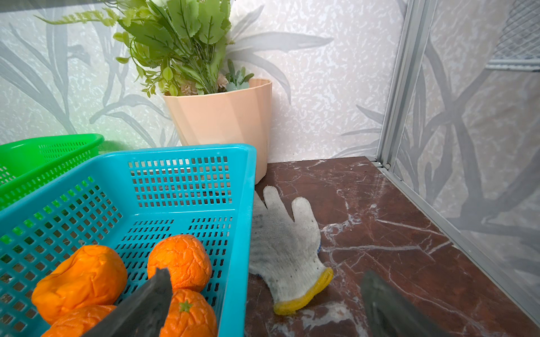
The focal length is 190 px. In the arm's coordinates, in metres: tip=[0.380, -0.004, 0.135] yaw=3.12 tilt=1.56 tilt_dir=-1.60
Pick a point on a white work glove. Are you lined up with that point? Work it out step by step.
White work glove: at (288, 248)
Where the gripper would land, going straight down: below the image
Offset right in the image ≈ 0.022 m
Offset up in the image ≈ 0.123 m
Image right, in the arm's axes = (cos(yaw), sin(yaw)) = (cos(3.12), sin(3.12)) = (-1.000, 0.022)
Image up, in the arm's axes = (-sin(yaw), cos(yaw)) = (-0.022, -1.000)
Move = offset right * image right + offset up * image up = 0.022 * (-1.000, 0.022) + 0.123 * (-0.022, -1.000) = (-0.025, -0.123) m
New position = tip + move = (0.380, -0.004) + (-0.025, -0.123) = (0.355, -0.127) m
Length of the move = sqrt((-0.025)^2 + (-0.123)^2) = 0.126 m
Lined up (within 0.02 m)? 0.126 >= 0.02, so no
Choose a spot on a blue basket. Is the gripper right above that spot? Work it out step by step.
Blue basket: at (186, 150)
Where the gripper would land, going straight down: below the image
Offset right in the image ≈ -0.118 m
Offset up in the image ≈ 0.206 m
Image right, in the arm's axes = (cos(yaw), sin(yaw)) = (cos(3.12), sin(3.12)) = (-1.000, 0.022)
Image up, in the arm's axes = (-sin(yaw), cos(yaw)) = (-0.022, -1.000)
Move = offset right * image right + offset up * image up = -0.118 * (-1.000, 0.022) + 0.206 * (-0.022, -1.000) = (0.113, -0.209) m
New position = tip + move = (0.380, -0.004) + (0.113, -0.209) = (0.493, -0.213) m
Length of the move = sqrt(0.113^2 + (-0.209)^2) = 0.238 m
Lined up (within 0.02 m)? 0.238 >= 0.02, so no
